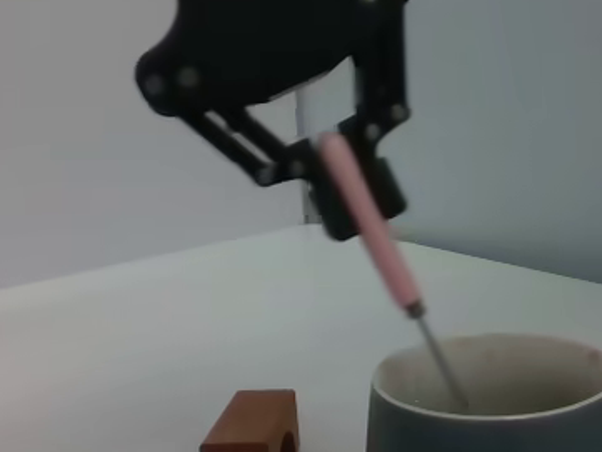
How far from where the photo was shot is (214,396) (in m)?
0.570

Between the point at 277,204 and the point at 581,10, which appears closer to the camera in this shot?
the point at 581,10

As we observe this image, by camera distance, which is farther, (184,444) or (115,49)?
(115,49)

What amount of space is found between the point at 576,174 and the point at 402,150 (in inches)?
7.67

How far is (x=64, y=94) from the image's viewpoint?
0.867 meters

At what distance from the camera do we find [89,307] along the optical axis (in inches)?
30.99

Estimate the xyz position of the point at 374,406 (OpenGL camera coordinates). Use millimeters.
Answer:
(22, -55, -309)

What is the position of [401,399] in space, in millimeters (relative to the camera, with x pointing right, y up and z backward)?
(33, -56, -328)

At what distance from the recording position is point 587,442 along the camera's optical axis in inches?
10.99

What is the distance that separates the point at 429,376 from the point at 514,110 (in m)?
0.460

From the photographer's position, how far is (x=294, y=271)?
843 mm

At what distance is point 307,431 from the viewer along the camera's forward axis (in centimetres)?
50.8

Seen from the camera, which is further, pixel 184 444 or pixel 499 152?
pixel 499 152

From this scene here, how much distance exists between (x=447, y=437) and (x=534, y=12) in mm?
512

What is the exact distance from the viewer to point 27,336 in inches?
28.51

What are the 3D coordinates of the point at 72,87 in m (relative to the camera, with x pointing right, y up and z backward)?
(-0.193, 0.118, -0.871)

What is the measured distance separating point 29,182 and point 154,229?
0.123 metres

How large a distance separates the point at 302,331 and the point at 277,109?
36.4 centimetres

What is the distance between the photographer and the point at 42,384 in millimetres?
619

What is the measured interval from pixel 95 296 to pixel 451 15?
0.361m

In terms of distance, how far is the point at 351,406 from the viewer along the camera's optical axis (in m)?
0.533
